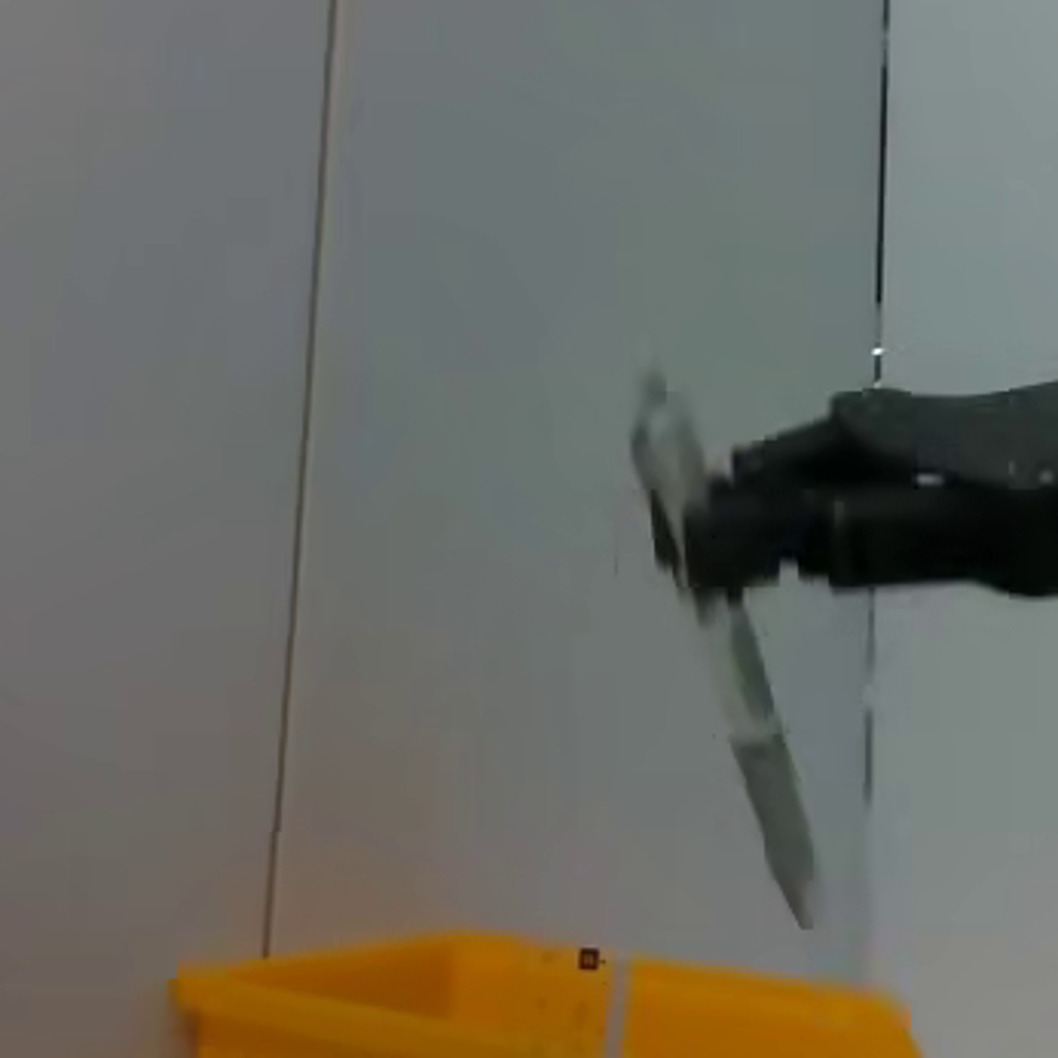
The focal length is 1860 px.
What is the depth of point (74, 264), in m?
0.566
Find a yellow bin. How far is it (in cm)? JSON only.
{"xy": [438, 1032], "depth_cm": 52.0}
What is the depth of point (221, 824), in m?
0.607
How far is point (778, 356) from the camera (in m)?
0.901
